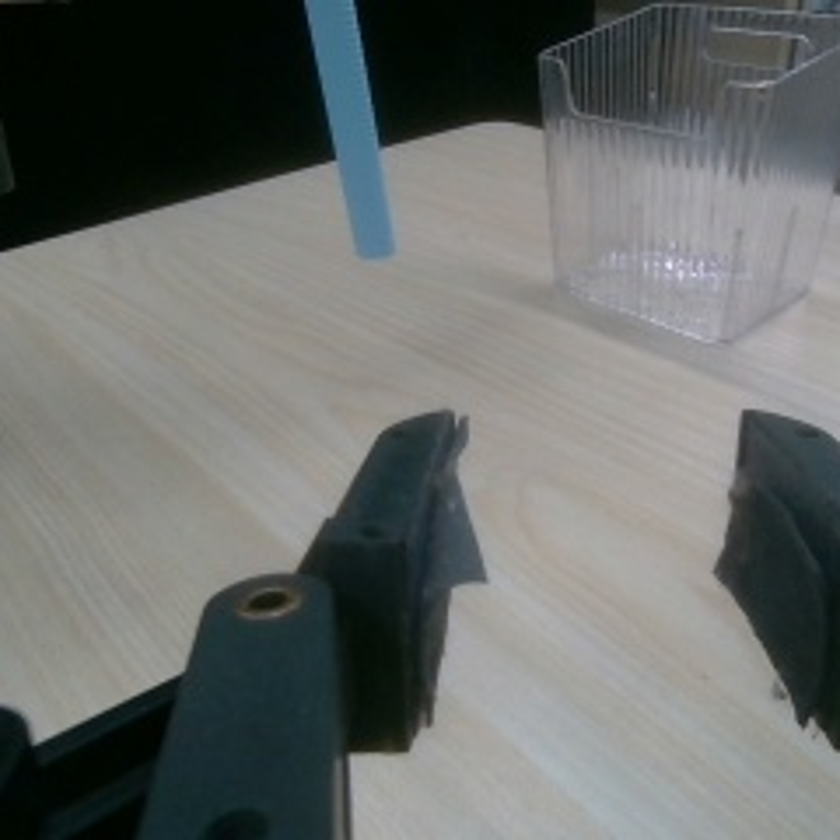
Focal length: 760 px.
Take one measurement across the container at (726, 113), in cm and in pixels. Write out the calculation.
Physical size ≈ 11.9 cm
Edge pixels: (550, 162), (829, 182)
Apparent size = √((829 − 550)² + (182 − 162)²) = 280 px
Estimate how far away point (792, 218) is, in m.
0.316
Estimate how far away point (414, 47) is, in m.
0.671
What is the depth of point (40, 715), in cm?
18.4
